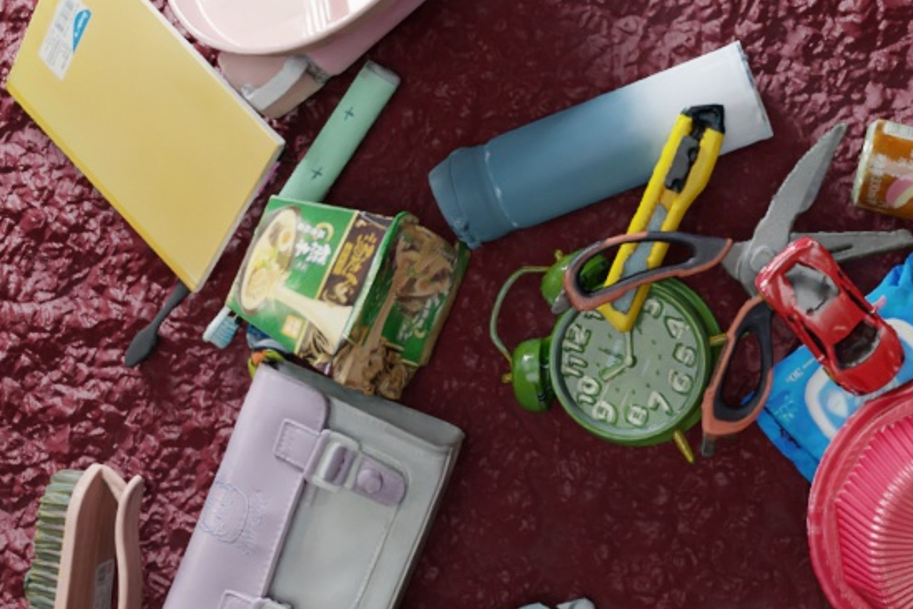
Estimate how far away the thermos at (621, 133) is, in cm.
97.6
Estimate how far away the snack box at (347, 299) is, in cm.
98.4
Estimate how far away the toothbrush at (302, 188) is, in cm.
102.8
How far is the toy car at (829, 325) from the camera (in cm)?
91.5
